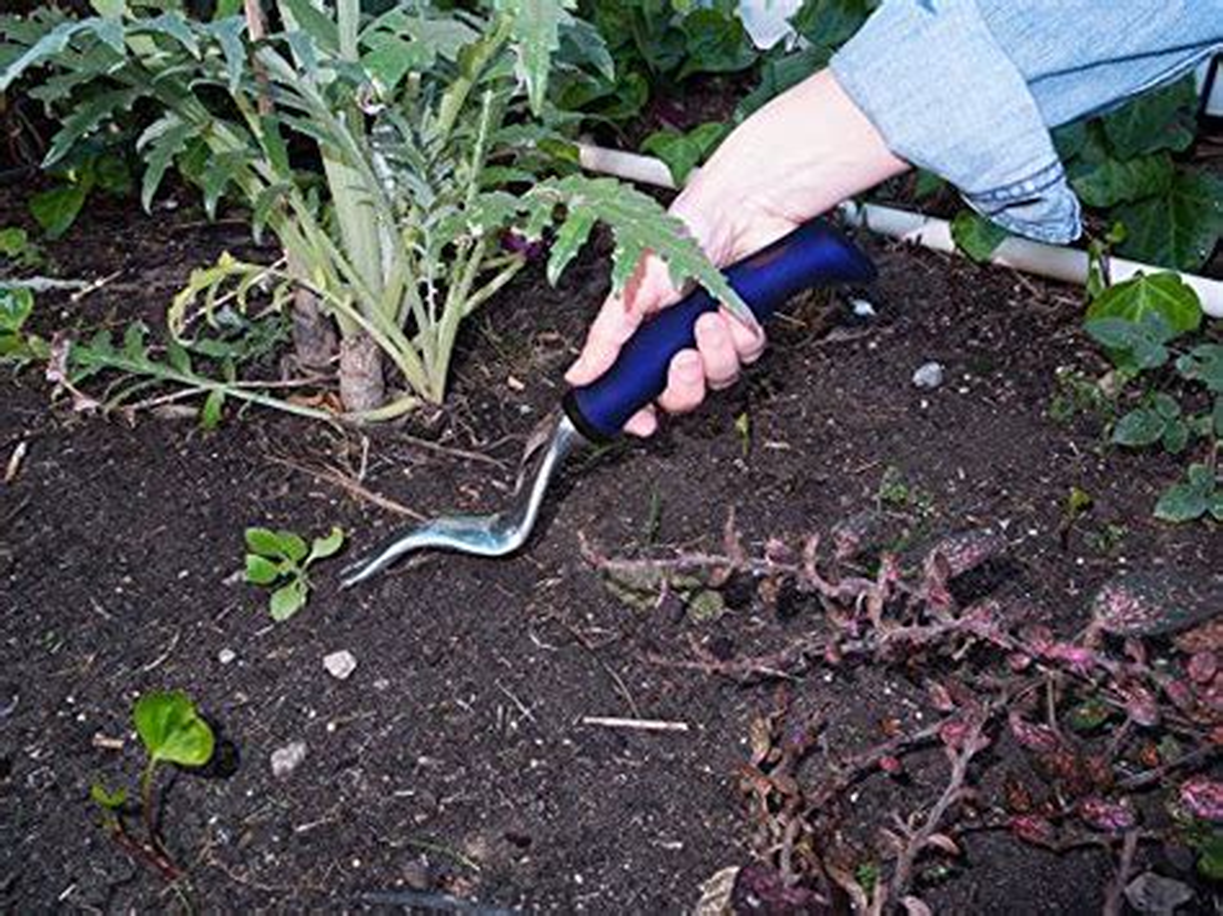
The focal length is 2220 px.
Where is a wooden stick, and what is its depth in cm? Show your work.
Pixel: (636, 723)
Edge pixels: (581, 718), (687, 728)
Size in pixels = √((687 − 581)² + (728 − 718)²) = 106 px
True size ≈ 4.9 cm
Depth = focal length × true size ÷ size in pixels = 2220 × 4.9 ÷ 106 = 102.6 cm
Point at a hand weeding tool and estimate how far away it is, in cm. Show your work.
Pixel: (638, 385)
Edge pixels: (344, 581), (834, 230)
Size in pixels = √((834 − 344)² + (581 − 230)²) = 603 px
True size ≈ 27.6 cm
Depth = focal length × true size ÷ size in pixels = 2220 × 27.6 ÷ 603 = 101.6 cm
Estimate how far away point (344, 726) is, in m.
1.026
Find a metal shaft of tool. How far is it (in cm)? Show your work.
Pixel: (481, 527)
Edge pixels: (344, 587), (584, 442)
Size in pixels = √((584 − 344)² + (587 − 442)²) = 280 px
True size ≈ 13.7 cm
Depth = focal length × true size ÷ size in pixels = 2220 × 13.7 ÷ 280 = 108.6 cm
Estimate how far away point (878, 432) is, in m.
1.174
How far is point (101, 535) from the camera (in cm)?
112.3
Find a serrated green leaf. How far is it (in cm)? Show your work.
Pixel: (638, 233)
Edge pixels: (550, 179), (752, 318)
Size in pixels = √((752 − 550)² + (318 − 179)²) = 245 px
True size ≈ 10.6 cm
Depth = focal length × true size ÷ size in pixels = 2220 × 10.6 ÷ 245 = 96.0 cm
